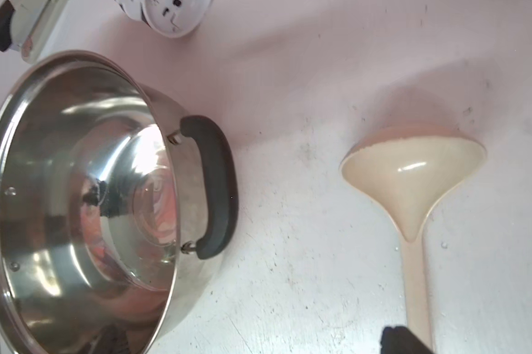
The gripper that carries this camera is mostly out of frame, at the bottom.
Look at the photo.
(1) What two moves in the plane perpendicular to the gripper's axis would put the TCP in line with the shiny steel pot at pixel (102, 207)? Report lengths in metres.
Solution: left by 0.207, down by 0.132
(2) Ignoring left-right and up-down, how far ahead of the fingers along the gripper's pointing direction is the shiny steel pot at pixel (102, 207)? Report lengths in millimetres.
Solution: 274
